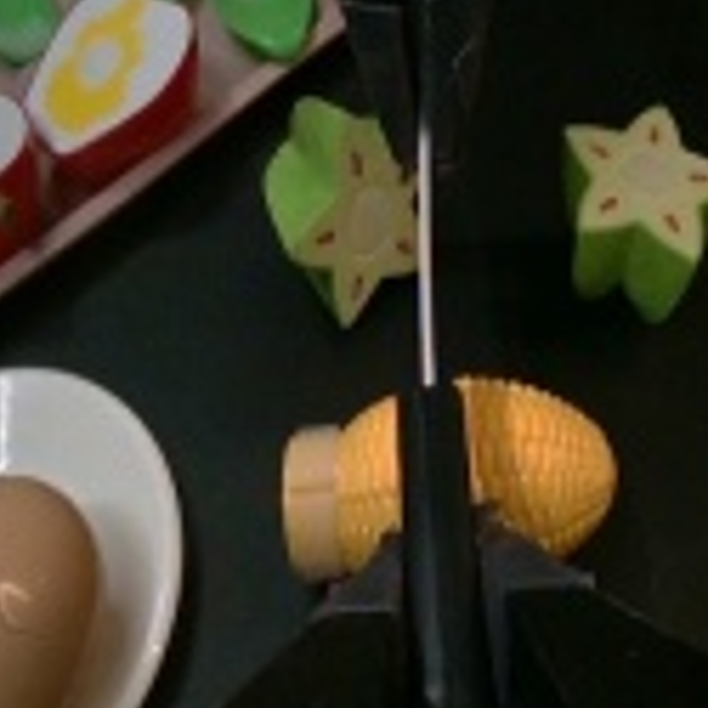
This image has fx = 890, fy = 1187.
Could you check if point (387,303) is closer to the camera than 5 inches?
No.
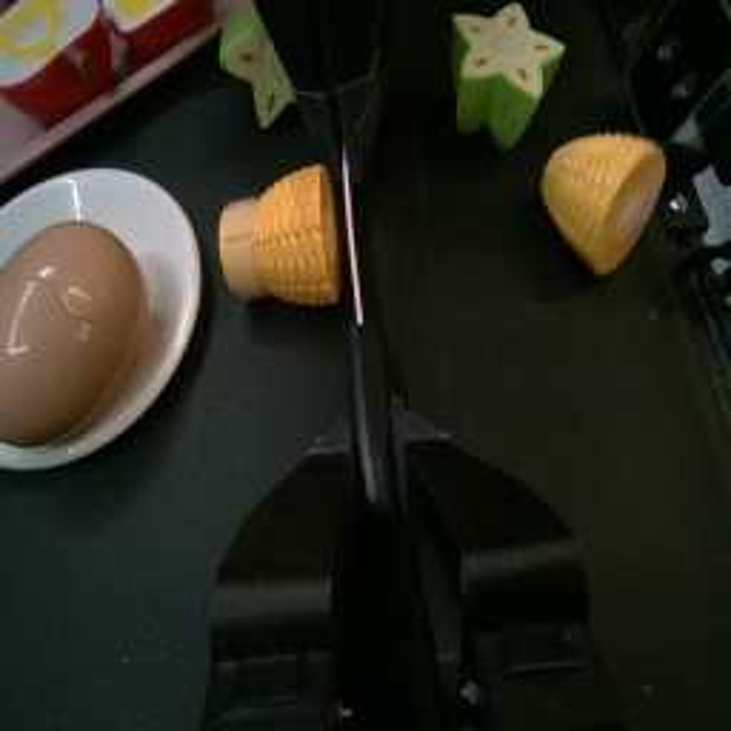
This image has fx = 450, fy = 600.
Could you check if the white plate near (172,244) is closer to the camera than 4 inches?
No.
